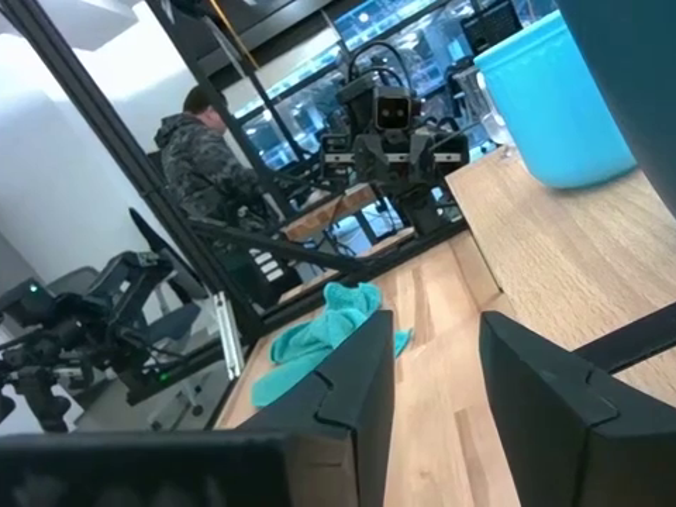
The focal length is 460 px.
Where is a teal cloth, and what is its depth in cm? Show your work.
Position in the image: (311, 338)
Endpoints: (251, 397), (365, 283)
Apparent size = √((365 - 251)² + (397 - 283)²) = 161 px
Physical size ≈ 22.0 cm
Depth = focal length × physical size / apparent size = 460 × 22.0 / 161 = 62.9 cm
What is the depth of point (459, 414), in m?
0.379
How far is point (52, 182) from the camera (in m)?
3.423
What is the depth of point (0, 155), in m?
3.366
